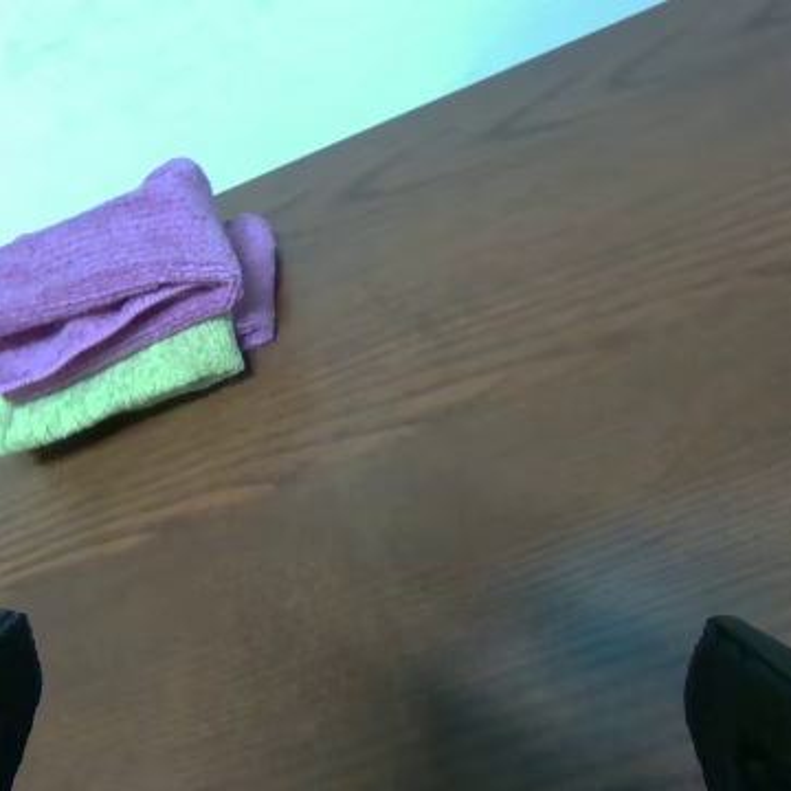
Which way is the lime-green microfiber cloth at (190, 361) from the fingertips, left or right, and how far? Left 87mm.
whats the distance to the purple cloth at (108, 282) from the gripper fingers 300mm.
fingertips to the lime-green microfiber cloth at (190, 361), forward component along the tool axis only? 276mm.
